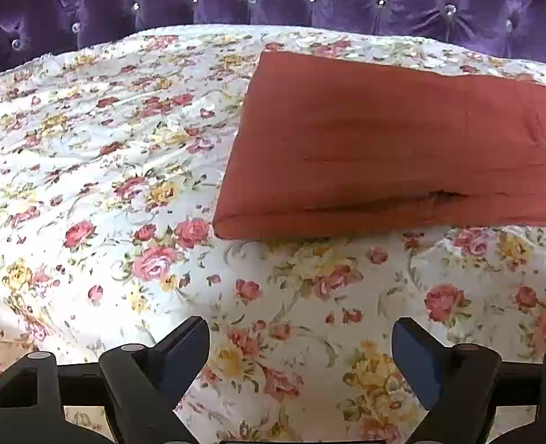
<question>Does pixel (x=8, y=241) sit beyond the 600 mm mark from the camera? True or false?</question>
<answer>False.</answer>
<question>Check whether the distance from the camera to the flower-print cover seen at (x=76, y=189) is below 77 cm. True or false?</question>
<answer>True.</answer>
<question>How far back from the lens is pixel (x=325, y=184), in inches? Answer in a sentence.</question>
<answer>The depth of pixel (x=325, y=184) is 10.4 in.</answer>
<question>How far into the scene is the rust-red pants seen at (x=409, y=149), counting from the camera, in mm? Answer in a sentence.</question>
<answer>The depth of the rust-red pants seen at (x=409, y=149) is 299 mm.</answer>
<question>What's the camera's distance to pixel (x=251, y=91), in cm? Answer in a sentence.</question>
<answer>The distance from the camera to pixel (x=251, y=91) is 38.1 cm.</answer>
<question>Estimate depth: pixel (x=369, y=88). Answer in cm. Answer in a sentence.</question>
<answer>Looking through the camera, pixel (x=369, y=88) is about 36.9 cm away.</answer>
